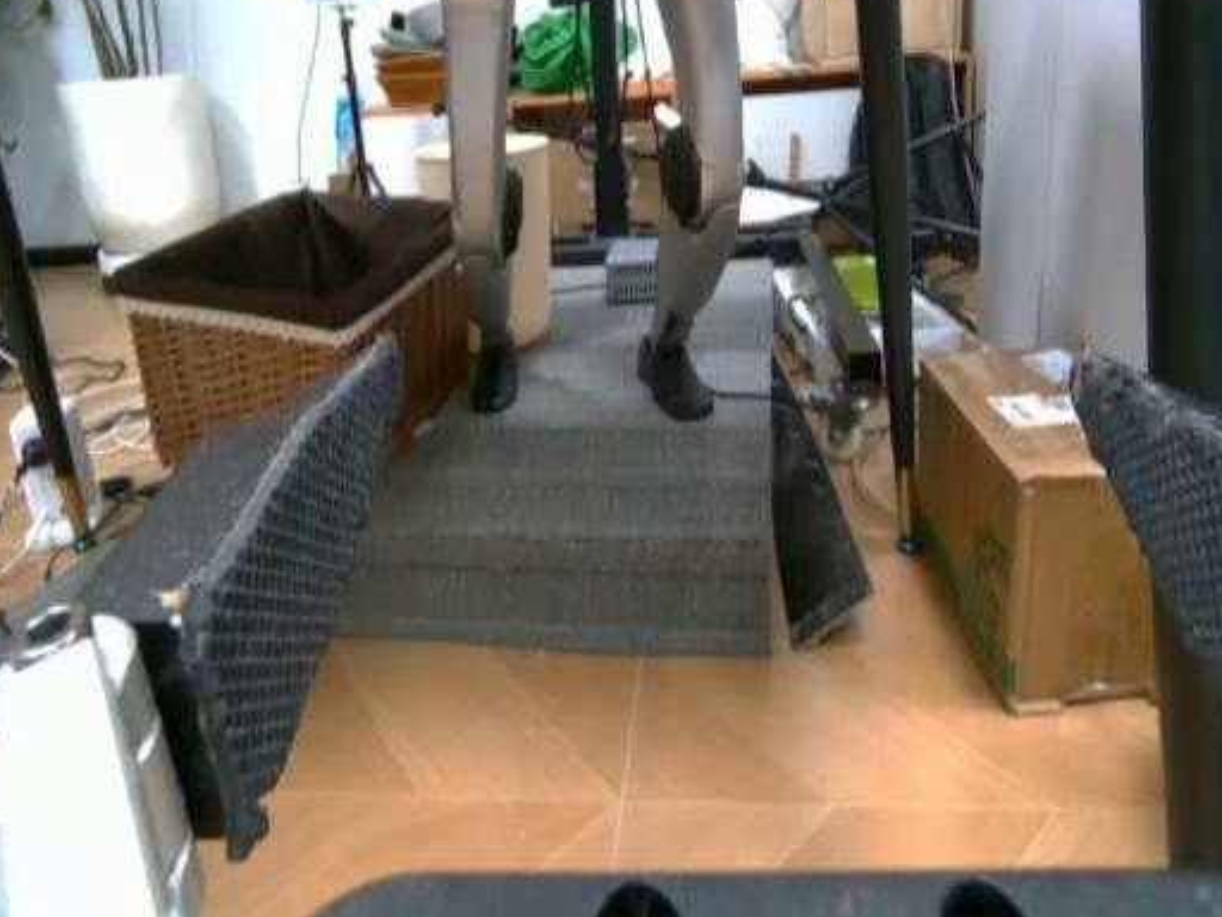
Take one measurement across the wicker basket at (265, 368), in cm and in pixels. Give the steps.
Physical span ≈ 45.2 cm
Edge pixels: (144, 384), (466, 344)
Apparent span = √((466 - 144)² + (384 - 344)²) = 324 px
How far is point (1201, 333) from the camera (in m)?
0.24
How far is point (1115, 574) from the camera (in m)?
0.75
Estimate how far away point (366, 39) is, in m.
2.50
